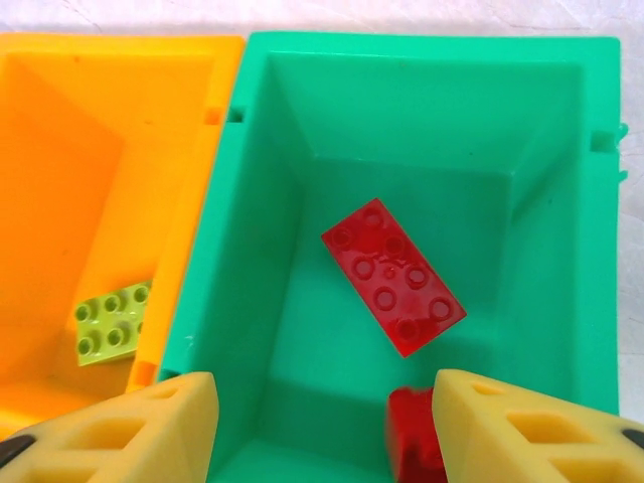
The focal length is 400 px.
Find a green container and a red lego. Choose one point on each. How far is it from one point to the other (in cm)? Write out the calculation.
Green container: pixel (484, 140), depth ≈ 16.4 cm
Red lego: pixel (404, 292), depth ≈ 16.3 cm
Gap across the image ≈ 7.2 cm
Depth gap = 16.4 - 16.3 = 0.1 cm
Straight-line distance = √(gap across the image² + depth gap²) = √(7.2² + 0.1²) = 7.2 cm
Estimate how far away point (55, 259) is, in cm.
20.9
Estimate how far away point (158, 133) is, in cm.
21.4
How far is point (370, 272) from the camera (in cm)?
16.7
